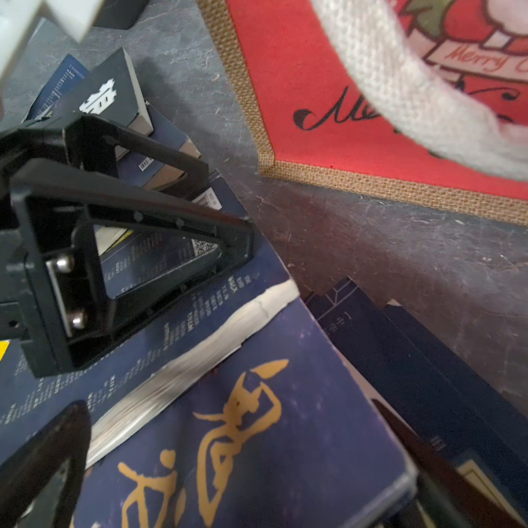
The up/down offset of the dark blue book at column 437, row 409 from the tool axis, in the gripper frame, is 0.022 m down.
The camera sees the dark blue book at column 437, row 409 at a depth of 0.125 m.
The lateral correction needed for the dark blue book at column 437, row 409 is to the right.
